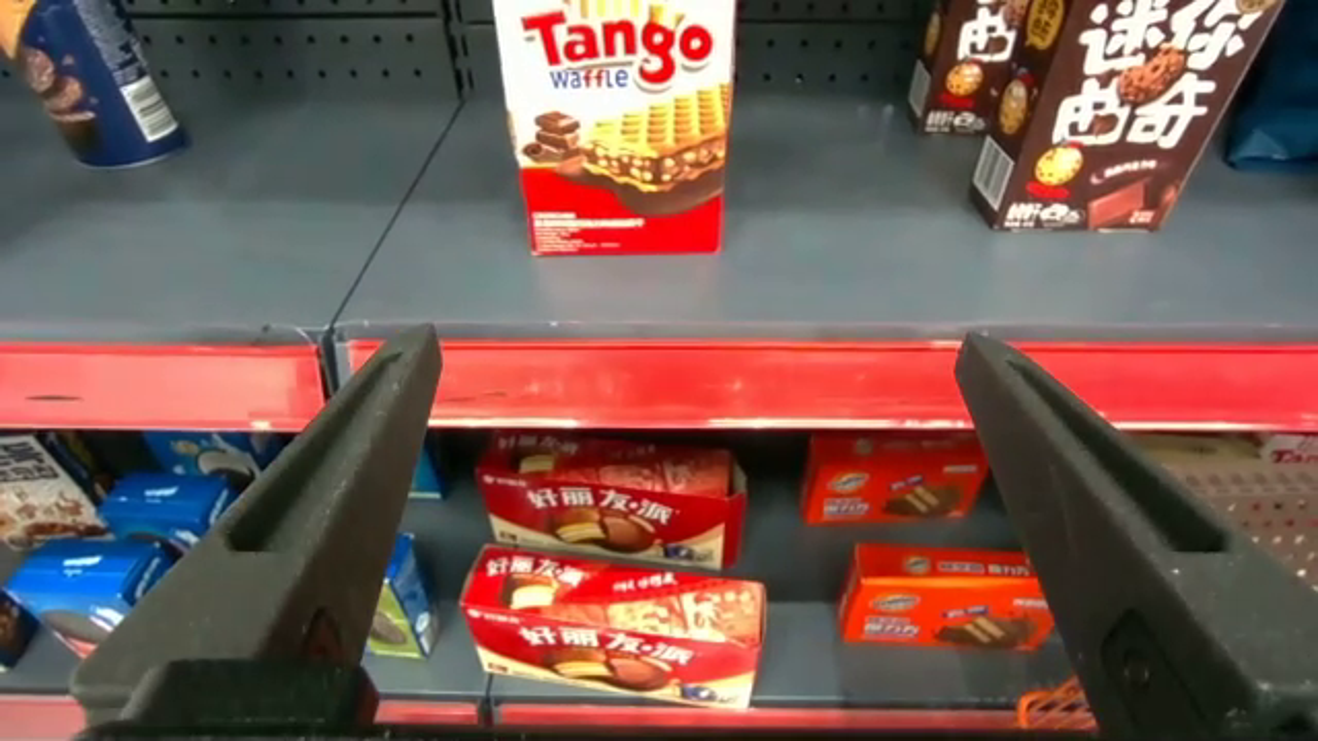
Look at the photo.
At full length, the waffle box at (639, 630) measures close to 23.1 centimeters.
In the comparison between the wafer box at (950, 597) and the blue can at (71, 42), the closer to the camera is the blue can.
